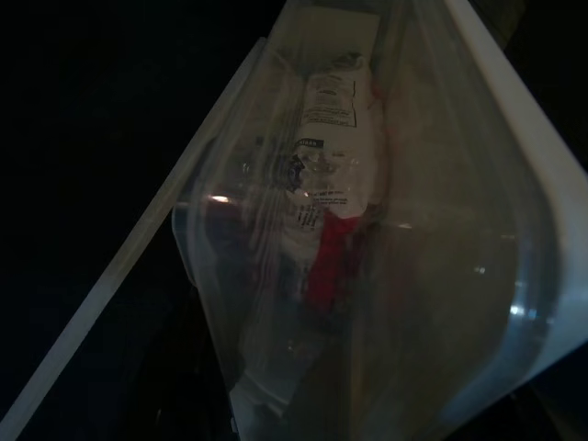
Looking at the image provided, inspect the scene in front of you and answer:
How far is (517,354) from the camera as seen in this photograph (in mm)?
90

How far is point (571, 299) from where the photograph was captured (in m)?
0.08

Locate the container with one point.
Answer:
[367,230]

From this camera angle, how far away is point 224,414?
0.08 metres
